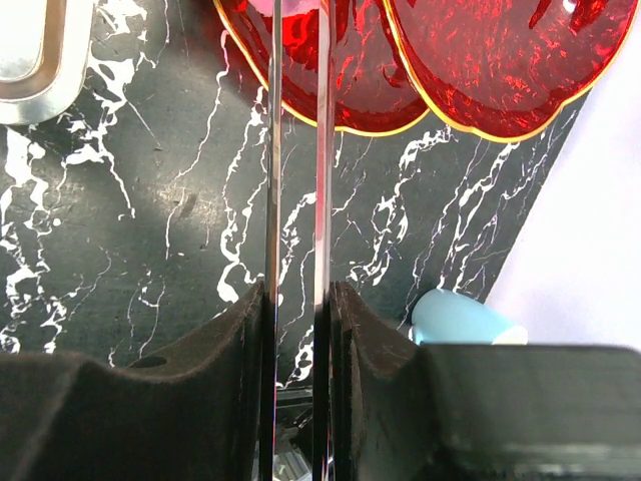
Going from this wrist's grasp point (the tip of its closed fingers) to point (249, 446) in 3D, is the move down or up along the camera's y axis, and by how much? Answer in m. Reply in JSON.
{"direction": "down", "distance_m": 0.033}

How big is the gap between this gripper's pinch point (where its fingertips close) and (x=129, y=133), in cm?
16.5

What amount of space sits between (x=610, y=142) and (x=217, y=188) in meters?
0.488

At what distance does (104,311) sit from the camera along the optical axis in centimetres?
27.6

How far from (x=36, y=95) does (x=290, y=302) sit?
0.780 feet

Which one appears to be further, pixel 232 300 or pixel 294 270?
pixel 294 270

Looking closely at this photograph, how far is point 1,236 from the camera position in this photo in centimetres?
22.6

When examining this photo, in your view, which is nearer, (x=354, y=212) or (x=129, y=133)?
(x=129, y=133)

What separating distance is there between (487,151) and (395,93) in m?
0.156

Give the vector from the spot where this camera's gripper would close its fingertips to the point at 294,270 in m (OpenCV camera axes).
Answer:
(-0.015, 0.006, 0.200)

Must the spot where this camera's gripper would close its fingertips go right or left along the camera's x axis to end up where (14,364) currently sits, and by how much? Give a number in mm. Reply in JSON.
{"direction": "left", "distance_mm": 17}

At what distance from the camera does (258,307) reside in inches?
4.45

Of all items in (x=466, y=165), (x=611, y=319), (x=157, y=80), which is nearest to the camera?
(x=157, y=80)

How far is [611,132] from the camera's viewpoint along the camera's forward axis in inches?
19.15

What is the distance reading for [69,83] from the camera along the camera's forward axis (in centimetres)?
20.7

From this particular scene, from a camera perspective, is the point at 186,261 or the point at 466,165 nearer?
the point at 186,261

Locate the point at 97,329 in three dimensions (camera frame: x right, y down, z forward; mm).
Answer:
(-159, 60, 278)

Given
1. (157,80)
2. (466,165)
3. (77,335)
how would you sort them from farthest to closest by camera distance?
1. (466,165)
2. (77,335)
3. (157,80)

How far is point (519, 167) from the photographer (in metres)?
0.462

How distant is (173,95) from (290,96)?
0.075 m

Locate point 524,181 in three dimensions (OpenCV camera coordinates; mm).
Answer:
(248, -76, 478)

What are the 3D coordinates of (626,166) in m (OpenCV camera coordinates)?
(0.369, -0.093, 0.470)

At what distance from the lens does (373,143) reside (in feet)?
1.107

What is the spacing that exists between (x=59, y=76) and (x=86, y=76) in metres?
0.015

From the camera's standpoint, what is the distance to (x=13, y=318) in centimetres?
24.7

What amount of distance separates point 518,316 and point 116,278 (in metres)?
0.512

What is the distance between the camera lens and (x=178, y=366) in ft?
0.221
